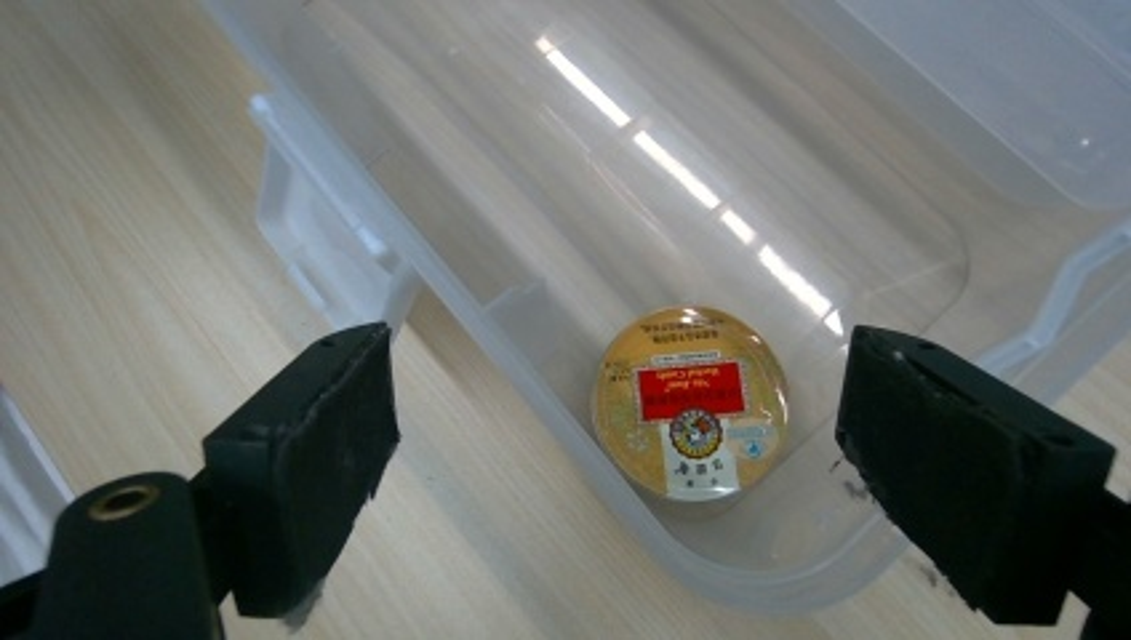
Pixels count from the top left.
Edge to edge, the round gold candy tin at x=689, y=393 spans 6.7 centimeters.
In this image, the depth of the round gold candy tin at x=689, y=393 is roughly 20.3 centimeters.
